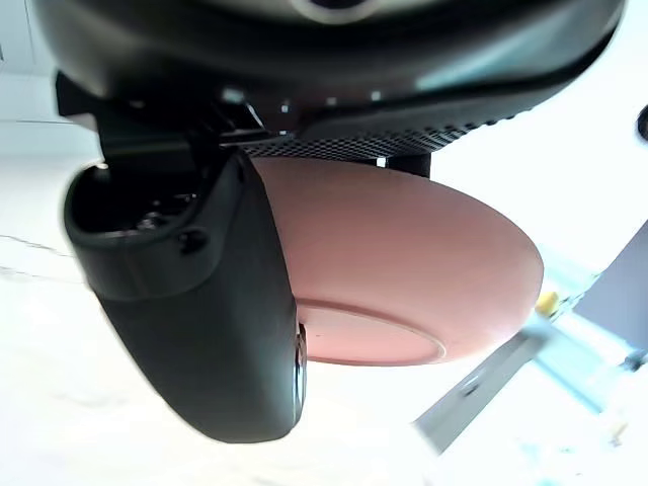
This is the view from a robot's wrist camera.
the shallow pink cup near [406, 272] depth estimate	9.6 centimeters
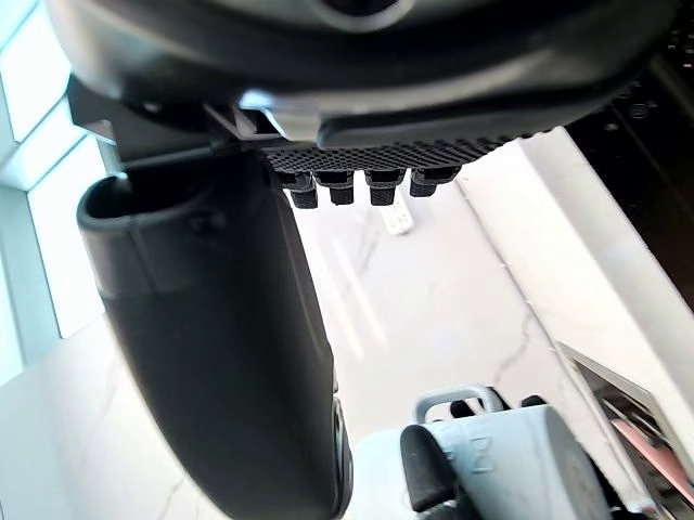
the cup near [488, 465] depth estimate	14.3 centimeters
